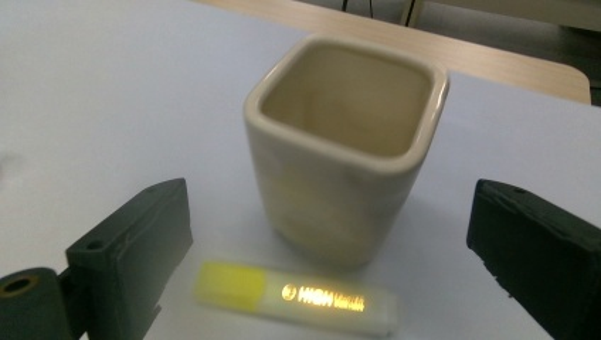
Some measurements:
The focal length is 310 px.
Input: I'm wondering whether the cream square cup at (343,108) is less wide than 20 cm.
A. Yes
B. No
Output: A
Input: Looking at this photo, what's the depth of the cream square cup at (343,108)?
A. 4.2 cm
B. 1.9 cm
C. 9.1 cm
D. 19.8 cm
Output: D
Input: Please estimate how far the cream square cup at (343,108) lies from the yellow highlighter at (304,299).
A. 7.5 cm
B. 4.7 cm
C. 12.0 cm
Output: C
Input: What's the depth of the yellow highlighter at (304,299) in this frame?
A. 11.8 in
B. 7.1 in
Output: B
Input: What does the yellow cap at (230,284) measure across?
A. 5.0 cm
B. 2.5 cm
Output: B
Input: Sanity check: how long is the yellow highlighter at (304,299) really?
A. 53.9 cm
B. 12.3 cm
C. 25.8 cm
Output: B
